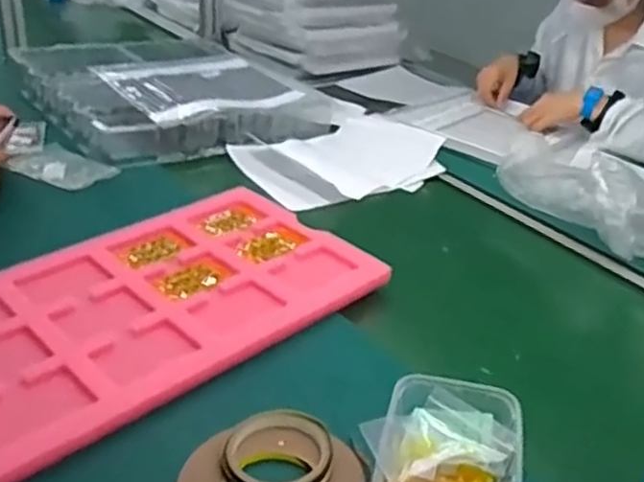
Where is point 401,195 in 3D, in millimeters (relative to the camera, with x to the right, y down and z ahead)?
(129, -72, 1169)

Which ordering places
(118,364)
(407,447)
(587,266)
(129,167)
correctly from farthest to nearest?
(129,167) → (587,266) → (118,364) → (407,447)

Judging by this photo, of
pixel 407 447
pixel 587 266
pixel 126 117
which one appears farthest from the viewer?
pixel 126 117

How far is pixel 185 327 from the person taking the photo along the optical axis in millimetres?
792

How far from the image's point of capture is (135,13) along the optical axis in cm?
216.6

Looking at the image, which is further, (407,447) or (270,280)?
(270,280)

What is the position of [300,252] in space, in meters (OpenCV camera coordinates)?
(-0.025, 0.015, 0.925)

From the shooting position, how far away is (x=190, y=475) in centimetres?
63.1

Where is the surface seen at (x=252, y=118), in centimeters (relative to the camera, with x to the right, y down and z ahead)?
(-11.8, -21.4, 128.4)

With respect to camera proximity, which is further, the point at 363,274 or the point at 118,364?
the point at 363,274

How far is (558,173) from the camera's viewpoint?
1.06m

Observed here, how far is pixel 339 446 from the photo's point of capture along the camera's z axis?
64.9 centimetres

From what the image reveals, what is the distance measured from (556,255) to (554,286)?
0.10m

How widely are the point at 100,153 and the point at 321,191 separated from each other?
367mm

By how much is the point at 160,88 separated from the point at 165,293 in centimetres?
58.3

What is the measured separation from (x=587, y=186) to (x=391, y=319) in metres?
0.35

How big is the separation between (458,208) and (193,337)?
543 mm

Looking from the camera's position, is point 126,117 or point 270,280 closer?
point 270,280

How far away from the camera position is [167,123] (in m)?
1.22

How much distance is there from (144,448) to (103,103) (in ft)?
2.95

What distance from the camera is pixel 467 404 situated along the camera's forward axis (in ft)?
2.19

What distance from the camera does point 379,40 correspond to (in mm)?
1682

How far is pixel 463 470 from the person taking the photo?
578 mm
